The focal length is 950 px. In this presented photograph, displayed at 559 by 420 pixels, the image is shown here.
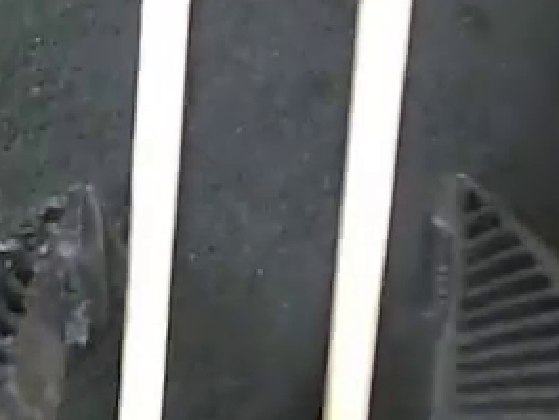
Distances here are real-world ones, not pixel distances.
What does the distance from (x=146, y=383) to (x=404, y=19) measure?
63mm

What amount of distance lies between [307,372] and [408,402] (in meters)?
0.016

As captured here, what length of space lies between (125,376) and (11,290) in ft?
0.113

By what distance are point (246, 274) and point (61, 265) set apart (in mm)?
34

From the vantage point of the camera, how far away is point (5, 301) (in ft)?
0.339

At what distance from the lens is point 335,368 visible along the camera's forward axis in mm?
142

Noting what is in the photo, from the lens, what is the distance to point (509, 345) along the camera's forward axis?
0.101 m

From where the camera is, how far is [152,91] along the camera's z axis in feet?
0.420

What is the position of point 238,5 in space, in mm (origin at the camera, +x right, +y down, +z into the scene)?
(-5, -28, 129)

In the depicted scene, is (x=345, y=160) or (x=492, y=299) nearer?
(x=492, y=299)

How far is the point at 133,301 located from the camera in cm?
13.3

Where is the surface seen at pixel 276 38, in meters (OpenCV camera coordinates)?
(0.000, -0.024, 0.131)

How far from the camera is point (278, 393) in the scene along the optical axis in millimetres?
142

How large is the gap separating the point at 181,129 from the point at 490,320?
0.049 metres

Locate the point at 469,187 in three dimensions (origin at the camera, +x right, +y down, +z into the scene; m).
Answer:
(0.024, -0.003, 0.127)

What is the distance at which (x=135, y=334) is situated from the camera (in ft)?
0.441

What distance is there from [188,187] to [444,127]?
3.8 centimetres

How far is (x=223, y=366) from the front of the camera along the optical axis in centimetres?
13.9

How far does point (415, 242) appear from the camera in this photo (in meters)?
0.142
